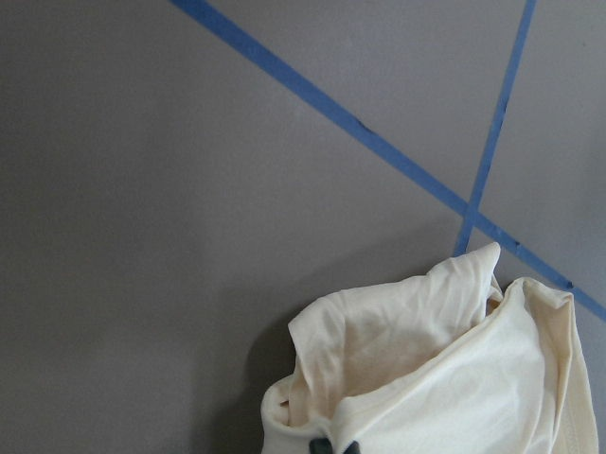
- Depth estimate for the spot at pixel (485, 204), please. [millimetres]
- 275 millimetres
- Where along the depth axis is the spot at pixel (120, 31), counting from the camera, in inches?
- 6.5 inches
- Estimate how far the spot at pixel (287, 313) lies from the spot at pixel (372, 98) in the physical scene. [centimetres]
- 11.6 centimetres
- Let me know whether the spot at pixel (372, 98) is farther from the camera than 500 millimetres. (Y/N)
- N
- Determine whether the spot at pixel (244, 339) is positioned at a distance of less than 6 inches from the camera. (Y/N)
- N
